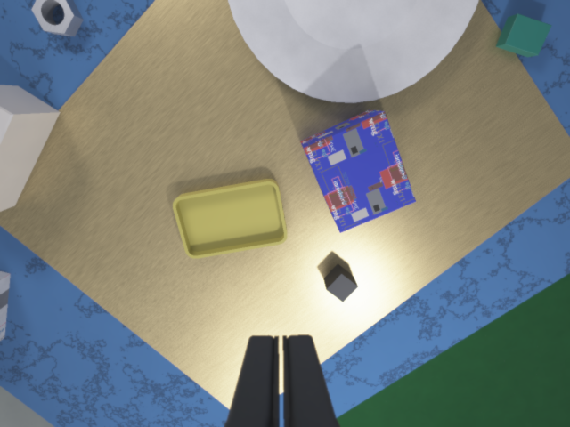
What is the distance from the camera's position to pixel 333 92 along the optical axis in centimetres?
34.0

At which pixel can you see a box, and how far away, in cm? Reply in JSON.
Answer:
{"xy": [359, 169], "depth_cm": 32.2}

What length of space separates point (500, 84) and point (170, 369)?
505mm

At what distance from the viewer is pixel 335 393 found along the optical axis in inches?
18.64

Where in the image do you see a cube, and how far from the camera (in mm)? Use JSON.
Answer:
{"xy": [340, 283], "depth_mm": 393}

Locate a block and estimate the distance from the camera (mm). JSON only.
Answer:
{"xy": [523, 36], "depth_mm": 330}

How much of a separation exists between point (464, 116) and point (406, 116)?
0.199 feet

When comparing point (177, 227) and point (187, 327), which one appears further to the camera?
point (187, 327)

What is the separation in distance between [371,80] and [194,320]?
33.8cm

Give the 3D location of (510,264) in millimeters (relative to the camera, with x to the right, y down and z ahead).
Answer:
(269, 61, 420)

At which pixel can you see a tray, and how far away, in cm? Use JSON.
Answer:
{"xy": [231, 218], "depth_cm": 39.2}

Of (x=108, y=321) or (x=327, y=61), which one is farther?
(x=108, y=321)

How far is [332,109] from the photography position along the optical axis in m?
0.36

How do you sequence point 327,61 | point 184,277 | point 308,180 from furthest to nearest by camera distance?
point 184,277 > point 308,180 > point 327,61

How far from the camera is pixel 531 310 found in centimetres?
133.4

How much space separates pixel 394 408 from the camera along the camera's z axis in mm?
1466

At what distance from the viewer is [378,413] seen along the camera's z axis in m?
1.47

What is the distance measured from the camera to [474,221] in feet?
1.32

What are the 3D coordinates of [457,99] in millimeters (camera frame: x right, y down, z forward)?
(176, -117, 361)

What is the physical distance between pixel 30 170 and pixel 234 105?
226 millimetres

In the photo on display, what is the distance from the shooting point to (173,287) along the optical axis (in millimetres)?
420

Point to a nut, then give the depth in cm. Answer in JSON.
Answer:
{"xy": [48, 22], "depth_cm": 32.1}
